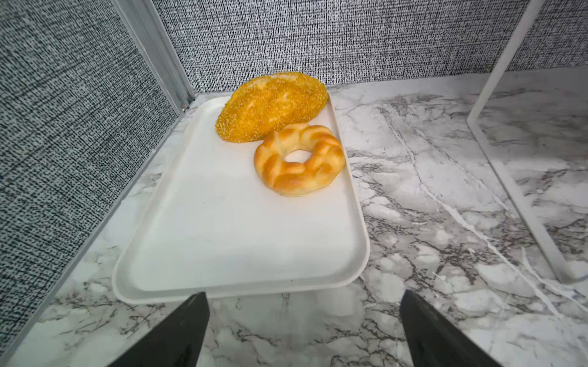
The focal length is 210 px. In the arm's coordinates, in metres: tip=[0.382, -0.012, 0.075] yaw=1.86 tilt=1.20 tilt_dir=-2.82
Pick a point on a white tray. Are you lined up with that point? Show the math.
White tray: pixel (223, 238)
Where the gripper would land if it went straight down: (308, 330)
Offset right in the picture ≈ -0.078 m
Offset up in the picture ≈ 0.068 m
Picture right, in the arm's axes = (cos(yaw), sin(yaw)) = (cos(1.86), sin(1.86)) = (-0.285, 0.958)
Picture up, in the arm's axes = (-sin(yaw), cos(yaw)) = (-0.958, -0.285)
Move = offset right × picture right + offset up × picture up = -0.078 × (-0.285, 0.958) + 0.068 × (-0.958, -0.285) = (-0.043, -0.094) m
New position = tip + move = (0.382, -0.012) + (-0.043, -0.094) = (0.339, -0.106) m
Distance to move = √((-0.043)² + (-0.094)²) = 0.103 m
Lined up (within 0.02 m)? 0.103 ≥ 0.02, so no
